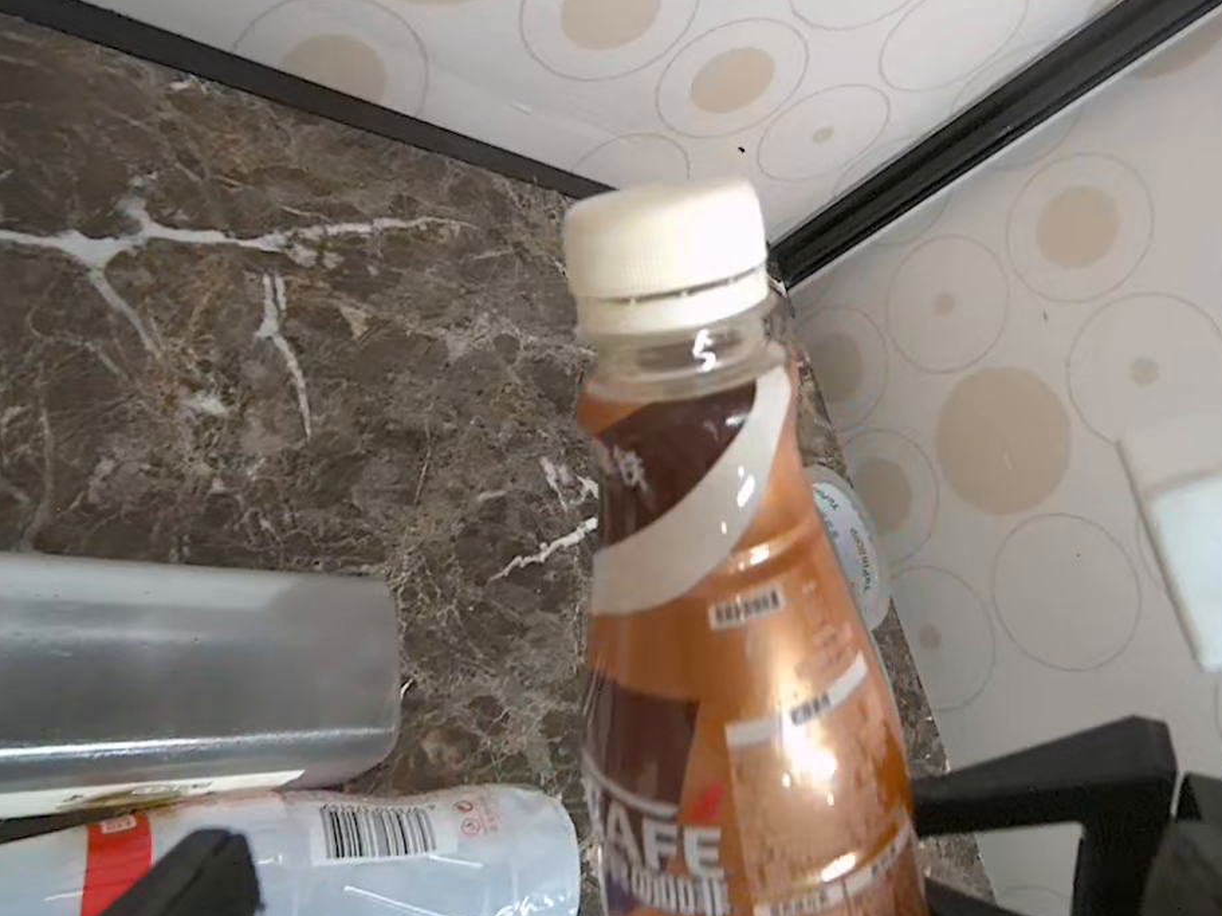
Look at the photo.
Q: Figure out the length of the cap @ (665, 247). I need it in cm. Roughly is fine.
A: ~3 centimetres
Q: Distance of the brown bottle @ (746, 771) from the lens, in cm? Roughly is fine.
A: ~14 centimetres
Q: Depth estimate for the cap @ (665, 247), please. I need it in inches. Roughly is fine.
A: ~5 inches
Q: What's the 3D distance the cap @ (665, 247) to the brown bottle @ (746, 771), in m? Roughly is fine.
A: ~0.08 metres
